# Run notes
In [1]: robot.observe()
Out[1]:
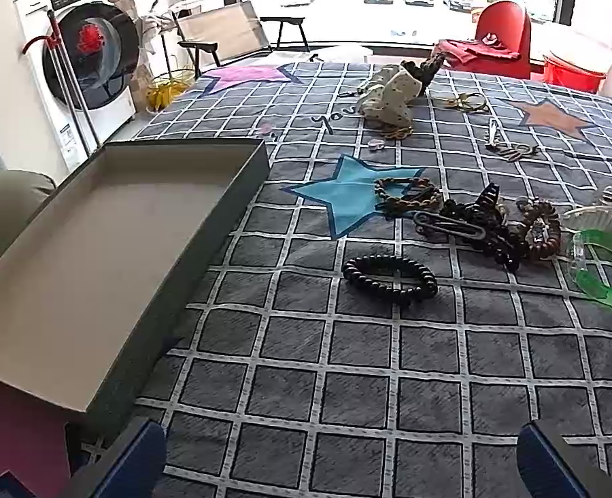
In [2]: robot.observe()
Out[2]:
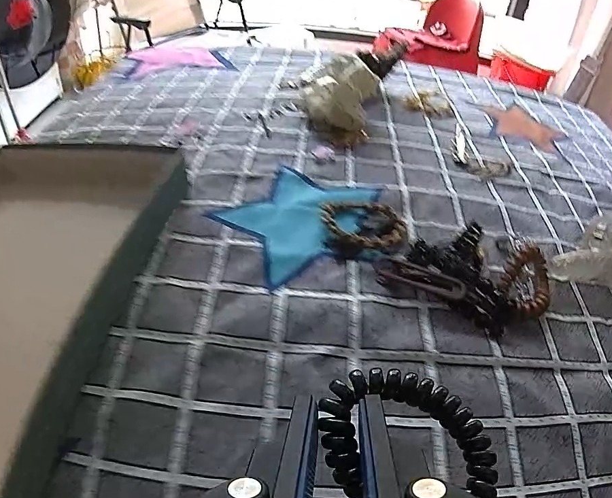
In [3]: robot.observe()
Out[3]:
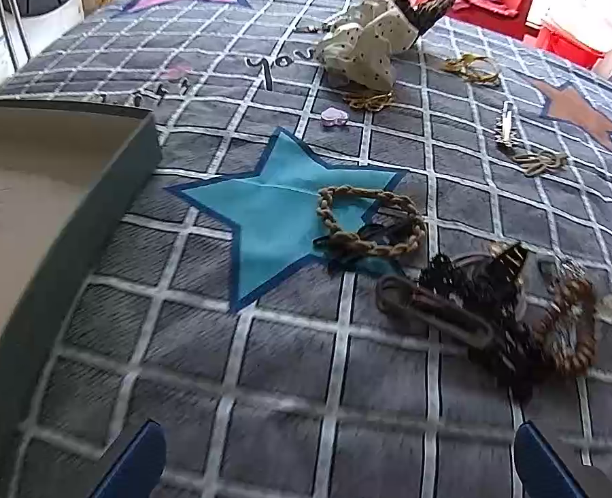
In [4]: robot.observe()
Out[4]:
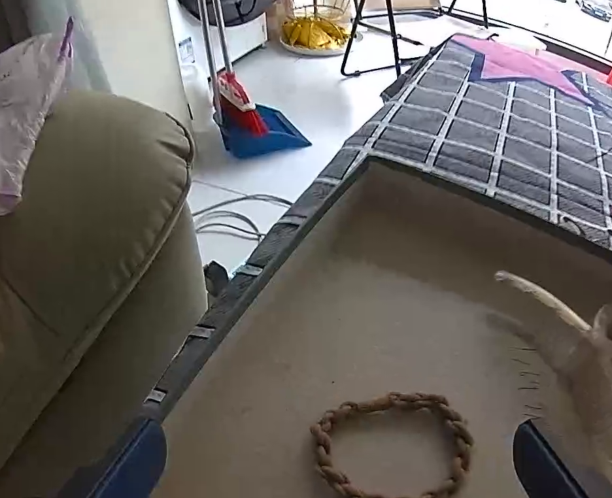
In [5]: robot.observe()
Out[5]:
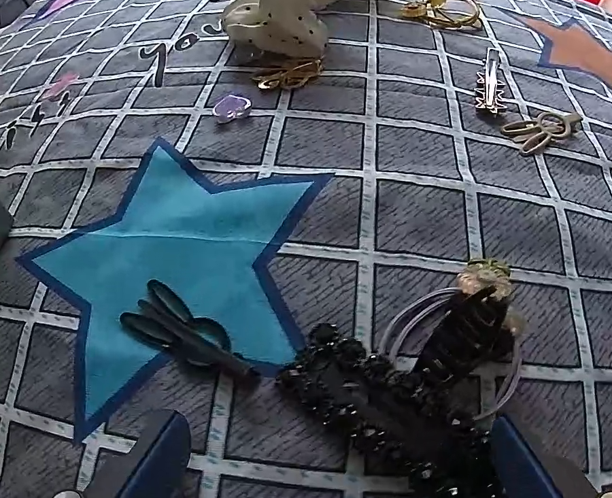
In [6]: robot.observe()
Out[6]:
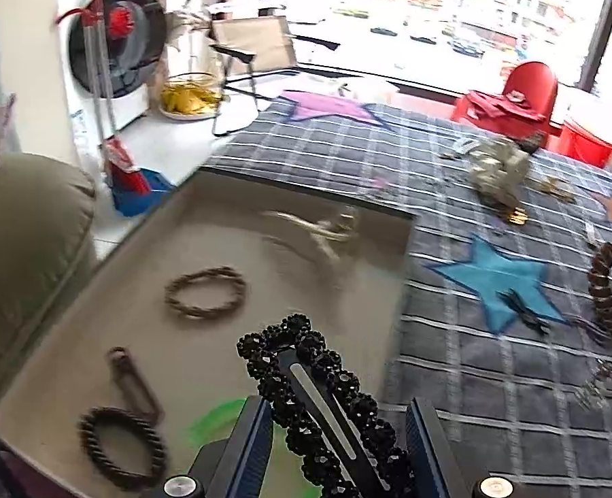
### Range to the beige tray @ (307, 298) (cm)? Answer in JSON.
{"estimate_cm": 30.9}

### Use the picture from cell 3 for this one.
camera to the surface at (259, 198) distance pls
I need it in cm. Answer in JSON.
{"estimate_cm": 23.0}

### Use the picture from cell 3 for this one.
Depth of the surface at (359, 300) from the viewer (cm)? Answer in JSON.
{"estimate_cm": 19.6}

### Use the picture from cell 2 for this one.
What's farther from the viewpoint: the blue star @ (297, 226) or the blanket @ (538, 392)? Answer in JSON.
{"estimate": "blue star"}

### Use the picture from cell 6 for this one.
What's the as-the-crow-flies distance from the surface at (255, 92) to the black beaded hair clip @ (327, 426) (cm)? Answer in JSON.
{"estimate_cm": 150.0}

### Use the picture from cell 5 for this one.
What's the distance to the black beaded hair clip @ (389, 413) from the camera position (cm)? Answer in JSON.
{"estimate_cm": 11.3}

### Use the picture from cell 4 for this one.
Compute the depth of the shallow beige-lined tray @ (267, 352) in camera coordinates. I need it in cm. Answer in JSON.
{"estimate_cm": 16.9}

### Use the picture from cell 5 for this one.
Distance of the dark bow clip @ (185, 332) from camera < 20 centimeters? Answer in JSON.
{"estimate": true}

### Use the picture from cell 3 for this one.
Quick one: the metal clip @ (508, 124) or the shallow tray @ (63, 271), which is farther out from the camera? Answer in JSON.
{"estimate": "metal clip"}

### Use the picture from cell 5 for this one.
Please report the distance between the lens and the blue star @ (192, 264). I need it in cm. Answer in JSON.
{"estimate_cm": 15.2}

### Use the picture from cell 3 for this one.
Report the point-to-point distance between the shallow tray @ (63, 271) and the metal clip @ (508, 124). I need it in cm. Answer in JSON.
{"estimate_cm": 32.4}

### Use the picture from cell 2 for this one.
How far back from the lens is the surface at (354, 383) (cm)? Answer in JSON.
{"estimate_cm": 12.3}

